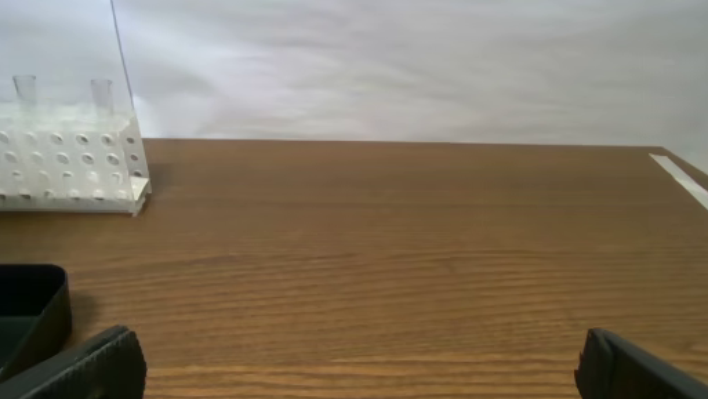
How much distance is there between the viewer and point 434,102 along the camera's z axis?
625 mm

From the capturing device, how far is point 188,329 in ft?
1.068

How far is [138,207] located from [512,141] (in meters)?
0.507

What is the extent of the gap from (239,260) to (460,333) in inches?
7.75

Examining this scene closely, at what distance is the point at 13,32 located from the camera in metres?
0.529

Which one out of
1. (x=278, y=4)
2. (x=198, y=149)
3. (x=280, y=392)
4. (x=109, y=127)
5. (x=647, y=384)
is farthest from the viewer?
(x=198, y=149)

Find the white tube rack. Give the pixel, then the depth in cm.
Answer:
(37, 170), 42.4 cm

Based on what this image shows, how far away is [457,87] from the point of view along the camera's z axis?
617 millimetres

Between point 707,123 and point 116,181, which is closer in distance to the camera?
point 116,181

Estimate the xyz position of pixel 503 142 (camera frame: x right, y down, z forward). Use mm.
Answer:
(220, -83, 667)

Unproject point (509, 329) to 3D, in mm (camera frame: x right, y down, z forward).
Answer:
(121, 100, 343)

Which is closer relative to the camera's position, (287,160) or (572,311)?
(572,311)

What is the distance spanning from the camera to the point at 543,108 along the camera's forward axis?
645 millimetres

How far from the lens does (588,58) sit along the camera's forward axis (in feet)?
2.008

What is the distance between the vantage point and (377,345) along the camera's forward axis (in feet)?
1.057

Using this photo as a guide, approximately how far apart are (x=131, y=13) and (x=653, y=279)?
0.619 metres

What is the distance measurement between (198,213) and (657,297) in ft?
1.426

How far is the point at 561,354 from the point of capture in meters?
0.324
